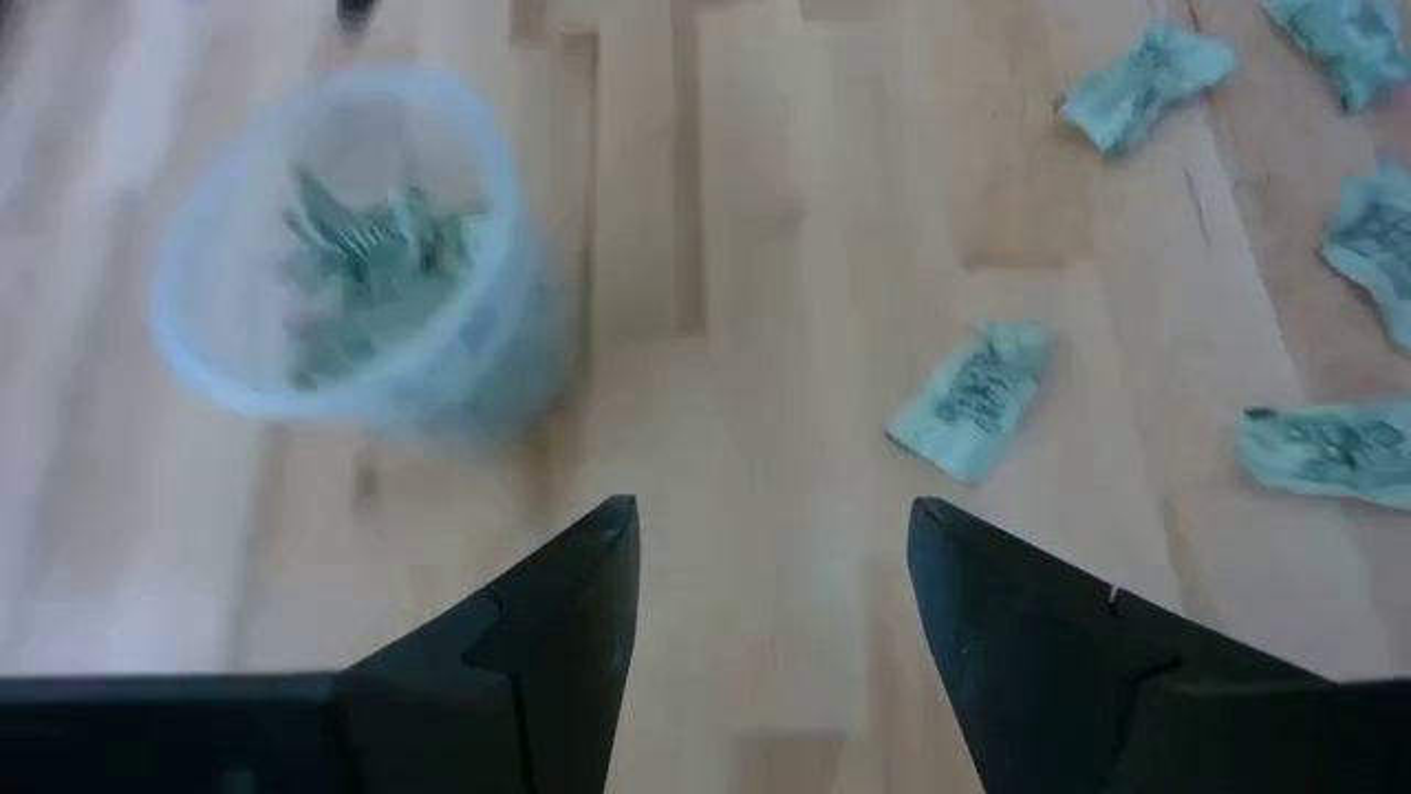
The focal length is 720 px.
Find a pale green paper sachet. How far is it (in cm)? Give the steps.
Location: (1330, 451)
Opposite edges: (1325, 406), (1325, 495)
Apparent span = 495 − 406 = 89 px
Real span ≈ 2.5 cm
Distance = focal length × real span / apparent span = 720 × 2.5 / 89 = 20.2 cm
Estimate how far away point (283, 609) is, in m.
0.246
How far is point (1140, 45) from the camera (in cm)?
25.1
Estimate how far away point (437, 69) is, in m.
0.322
